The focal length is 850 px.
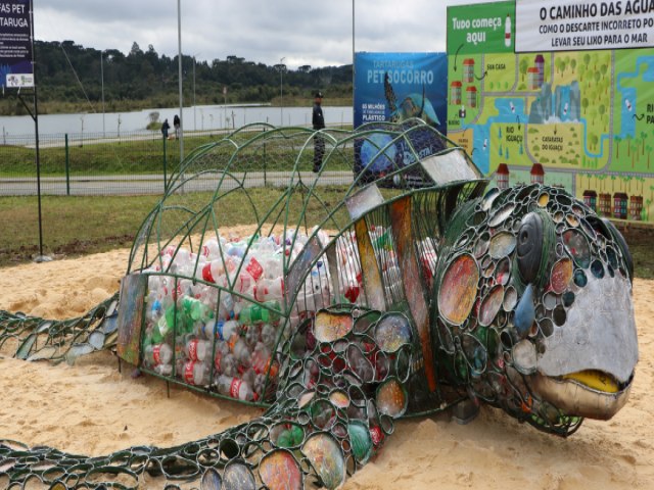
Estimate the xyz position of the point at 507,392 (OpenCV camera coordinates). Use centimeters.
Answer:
(88, 72, 417)

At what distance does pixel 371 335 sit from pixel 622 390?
1.34m

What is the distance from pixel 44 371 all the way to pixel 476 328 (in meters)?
3.63

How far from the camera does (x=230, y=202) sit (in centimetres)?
1218

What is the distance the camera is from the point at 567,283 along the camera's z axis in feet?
12.8

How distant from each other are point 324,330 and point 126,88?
4962 cm

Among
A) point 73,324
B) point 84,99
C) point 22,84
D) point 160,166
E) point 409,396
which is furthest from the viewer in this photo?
point 84,99

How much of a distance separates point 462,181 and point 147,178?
16009 millimetres

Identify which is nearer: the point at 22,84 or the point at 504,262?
the point at 504,262

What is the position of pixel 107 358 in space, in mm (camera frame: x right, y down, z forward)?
(-1697, 882, 6613)

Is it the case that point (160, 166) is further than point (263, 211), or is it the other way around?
point (160, 166)

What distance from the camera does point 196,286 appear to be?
5641 mm

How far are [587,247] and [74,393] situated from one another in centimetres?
366

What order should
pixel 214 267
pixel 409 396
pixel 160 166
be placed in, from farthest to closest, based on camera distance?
1. pixel 160 166
2. pixel 214 267
3. pixel 409 396

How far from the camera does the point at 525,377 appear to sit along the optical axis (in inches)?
157

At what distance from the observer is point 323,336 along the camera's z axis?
4656 millimetres

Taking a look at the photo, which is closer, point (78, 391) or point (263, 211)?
point (78, 391)

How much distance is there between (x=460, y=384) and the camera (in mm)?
4531

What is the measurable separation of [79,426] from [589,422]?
121 inches

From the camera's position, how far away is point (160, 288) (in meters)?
5.87

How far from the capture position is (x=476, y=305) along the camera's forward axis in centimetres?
422

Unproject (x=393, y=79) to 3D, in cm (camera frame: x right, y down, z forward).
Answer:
(116, -288, 1482)

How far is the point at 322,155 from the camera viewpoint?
24.6ft
